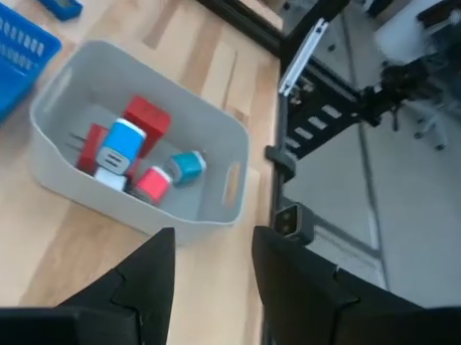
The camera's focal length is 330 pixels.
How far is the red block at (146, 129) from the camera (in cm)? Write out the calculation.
Actual size ≈ 4.3 cm
Edge pixels: (123, 114), (159, 138)
Size in the image = √((159 − 123)² + (138 − 114)²) = 43 px
Distance from the camera = focal length × actual size ÷ size in the image = 330 × 4.3 ÷ 43 = 33.0 cm
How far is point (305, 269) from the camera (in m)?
0.07
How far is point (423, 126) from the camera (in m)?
3.42
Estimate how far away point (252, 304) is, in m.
0.36
